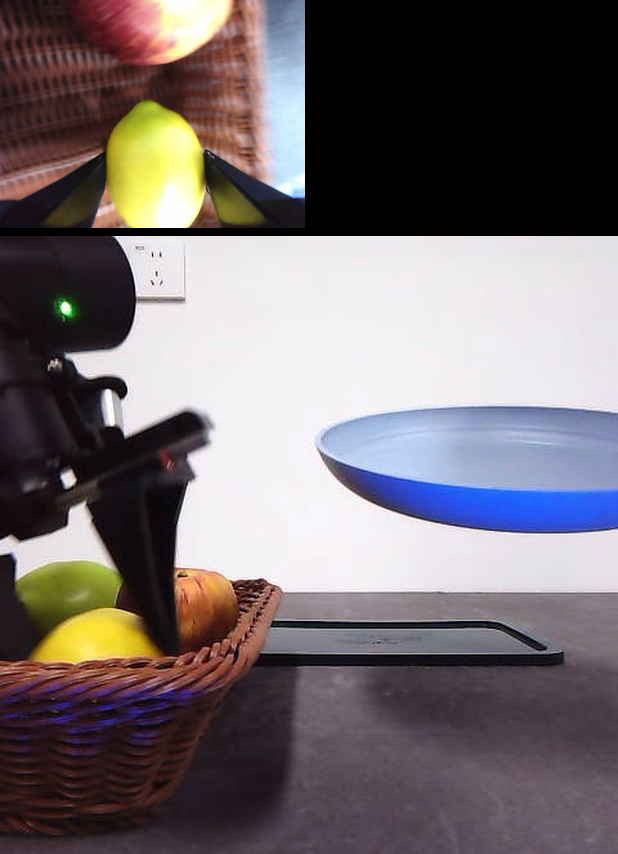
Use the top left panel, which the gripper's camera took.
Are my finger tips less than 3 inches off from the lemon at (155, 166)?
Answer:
yes
